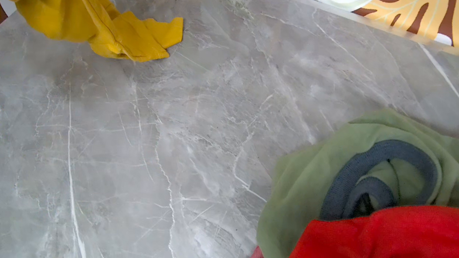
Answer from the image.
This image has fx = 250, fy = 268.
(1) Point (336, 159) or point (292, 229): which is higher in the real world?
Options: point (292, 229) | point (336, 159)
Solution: point (336, 159)
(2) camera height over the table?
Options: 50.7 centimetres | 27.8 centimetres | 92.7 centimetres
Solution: 27.8 centimetres
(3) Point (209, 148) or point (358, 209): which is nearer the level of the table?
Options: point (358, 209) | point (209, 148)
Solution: point (209, 148)
